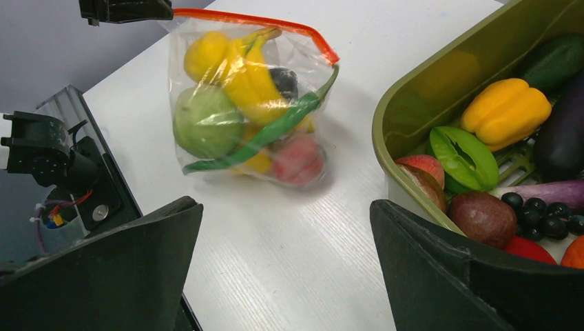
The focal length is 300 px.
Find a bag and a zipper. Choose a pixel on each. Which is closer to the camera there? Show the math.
Bag: at (254, 67), depth ≈ 35.3 cm
Zipper: at (211, 15), depth ≈ 39.1 cm
Compare the depths: 35.3 < 39.1
Closer to the camera: bag
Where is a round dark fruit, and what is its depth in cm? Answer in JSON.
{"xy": [534, 203], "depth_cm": 29.6}
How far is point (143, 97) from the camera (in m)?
0.612
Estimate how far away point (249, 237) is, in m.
0.425
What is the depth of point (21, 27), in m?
0.568
